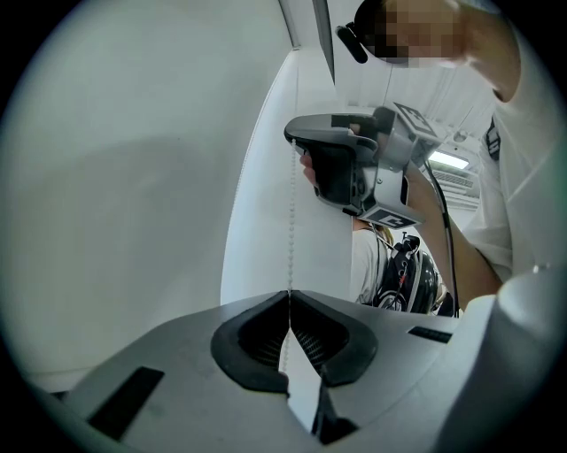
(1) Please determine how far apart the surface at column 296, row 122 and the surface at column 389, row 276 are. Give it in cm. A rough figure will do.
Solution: 63 cm
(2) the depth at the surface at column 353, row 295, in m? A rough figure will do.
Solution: 0.48 m
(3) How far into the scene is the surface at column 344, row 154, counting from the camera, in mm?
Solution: 134 mm
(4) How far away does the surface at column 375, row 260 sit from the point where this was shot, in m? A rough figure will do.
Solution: 0.48 m
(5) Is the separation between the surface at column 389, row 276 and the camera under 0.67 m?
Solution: yes
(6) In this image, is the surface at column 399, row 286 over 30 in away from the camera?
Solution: no
